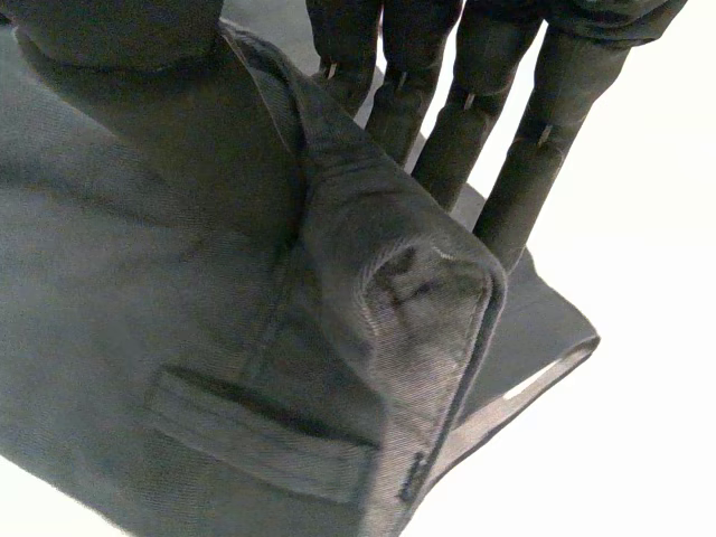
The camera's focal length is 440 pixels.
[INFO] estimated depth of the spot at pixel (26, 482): 239 millimetres
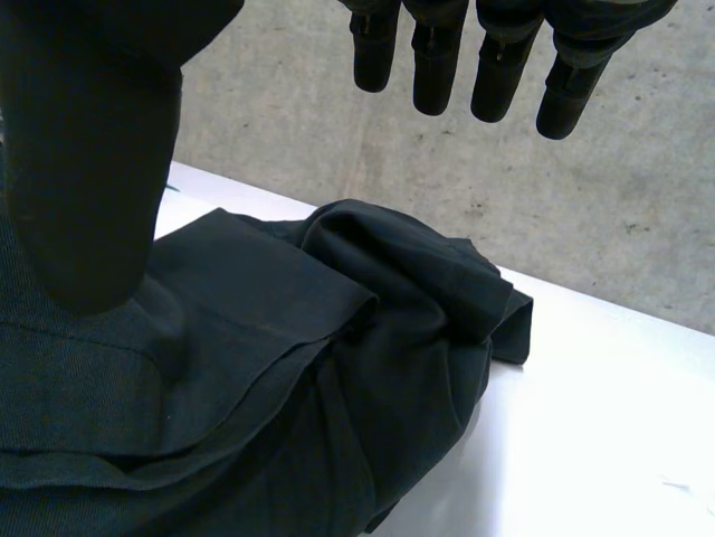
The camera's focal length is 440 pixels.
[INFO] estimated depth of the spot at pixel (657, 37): 520 millimetres
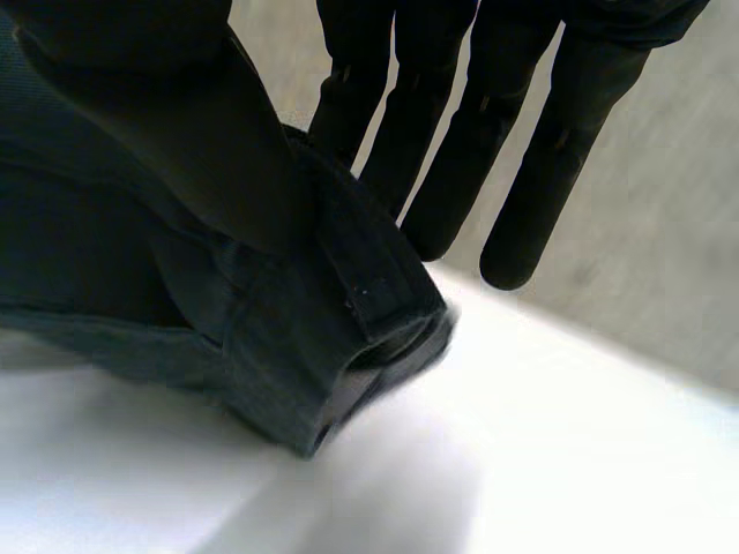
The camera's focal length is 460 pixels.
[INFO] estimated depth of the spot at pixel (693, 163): 530 millimetres
